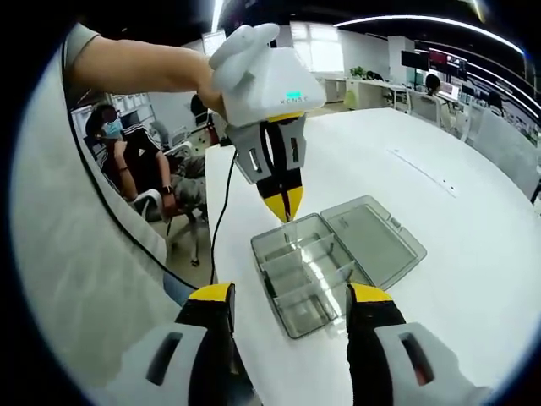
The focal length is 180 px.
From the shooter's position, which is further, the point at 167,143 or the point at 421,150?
the point at 167,143

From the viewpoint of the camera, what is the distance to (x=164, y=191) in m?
0.848

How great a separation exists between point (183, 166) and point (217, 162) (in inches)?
26.85

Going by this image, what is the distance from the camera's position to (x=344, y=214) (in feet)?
0.994

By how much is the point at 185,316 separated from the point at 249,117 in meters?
0.123

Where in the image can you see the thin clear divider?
(289,226)

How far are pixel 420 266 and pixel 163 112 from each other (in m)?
4.607

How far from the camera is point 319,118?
2.670 feet

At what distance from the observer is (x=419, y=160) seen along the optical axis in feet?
1.461

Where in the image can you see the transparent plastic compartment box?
[308, 275]

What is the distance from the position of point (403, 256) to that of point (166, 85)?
0.448m

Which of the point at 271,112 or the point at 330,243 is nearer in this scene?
the point at 271,112

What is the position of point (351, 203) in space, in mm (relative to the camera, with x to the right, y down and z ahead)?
(123, -4, 312)

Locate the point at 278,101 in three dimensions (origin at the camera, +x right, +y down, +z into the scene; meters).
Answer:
(-0.003, -0.063, 0.095)

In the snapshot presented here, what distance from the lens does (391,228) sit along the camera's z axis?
271 mm

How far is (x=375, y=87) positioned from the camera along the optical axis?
9.974 feet

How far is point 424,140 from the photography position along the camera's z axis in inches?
21.66

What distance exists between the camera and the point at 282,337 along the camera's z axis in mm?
192

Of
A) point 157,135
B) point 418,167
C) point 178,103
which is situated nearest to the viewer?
point 418,167
